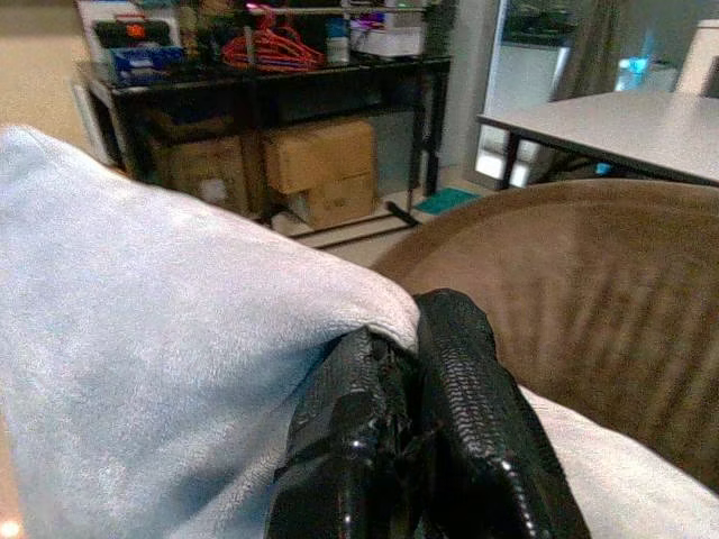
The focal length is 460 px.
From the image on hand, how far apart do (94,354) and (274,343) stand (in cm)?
5.3

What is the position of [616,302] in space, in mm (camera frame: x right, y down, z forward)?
(347, 46, 615)

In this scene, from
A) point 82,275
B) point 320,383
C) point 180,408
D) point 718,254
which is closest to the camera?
point 320,383

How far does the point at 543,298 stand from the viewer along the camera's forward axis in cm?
65.1

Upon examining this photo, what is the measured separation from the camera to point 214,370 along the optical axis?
0.087 m

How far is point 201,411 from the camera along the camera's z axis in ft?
0.293

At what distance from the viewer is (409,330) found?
78 millimetres

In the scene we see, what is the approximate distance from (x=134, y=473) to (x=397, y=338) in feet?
0.218

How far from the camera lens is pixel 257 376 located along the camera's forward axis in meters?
0.085

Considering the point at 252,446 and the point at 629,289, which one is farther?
the point at 629,289

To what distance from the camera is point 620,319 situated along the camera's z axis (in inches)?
24.12

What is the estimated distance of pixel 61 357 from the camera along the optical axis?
11.2 centimetres

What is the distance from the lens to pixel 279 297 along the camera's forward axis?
86 mm

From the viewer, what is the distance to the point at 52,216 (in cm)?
13.5

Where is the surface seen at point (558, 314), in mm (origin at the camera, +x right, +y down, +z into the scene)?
(283, 67, 649)

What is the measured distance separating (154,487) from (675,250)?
67.4 centimetres

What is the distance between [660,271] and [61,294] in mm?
666

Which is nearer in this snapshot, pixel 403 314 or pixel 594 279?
pixel 403 314

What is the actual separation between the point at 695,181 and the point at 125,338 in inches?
33.51

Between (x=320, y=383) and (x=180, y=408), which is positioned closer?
(x=320, y=383)

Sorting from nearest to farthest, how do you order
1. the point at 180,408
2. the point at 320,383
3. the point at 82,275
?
the point at 320,383 < the point at 180,408 < the point at 82,275

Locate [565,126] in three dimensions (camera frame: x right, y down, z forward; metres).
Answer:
(0.426, -0.297, 0.941)

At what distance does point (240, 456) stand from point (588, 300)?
0.640 meters
